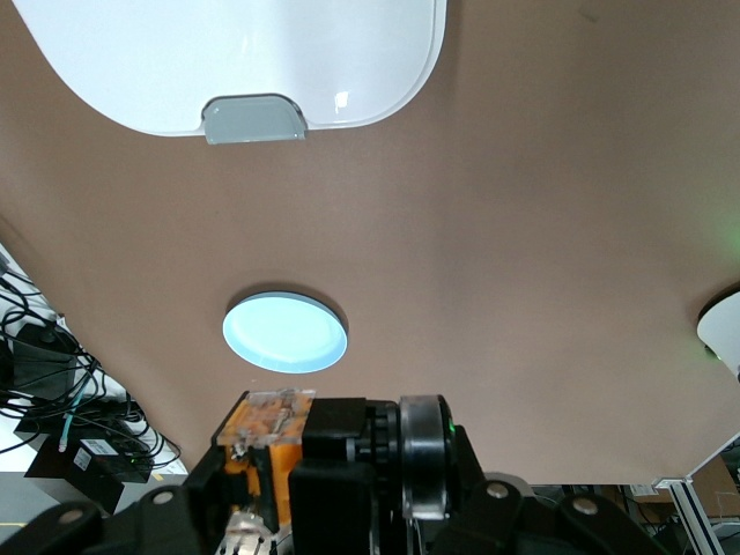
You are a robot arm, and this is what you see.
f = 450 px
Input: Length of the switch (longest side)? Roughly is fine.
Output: 0.06 metres
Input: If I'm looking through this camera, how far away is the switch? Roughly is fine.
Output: 0.28 metres
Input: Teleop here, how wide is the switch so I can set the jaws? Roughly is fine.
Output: 0.03 metres
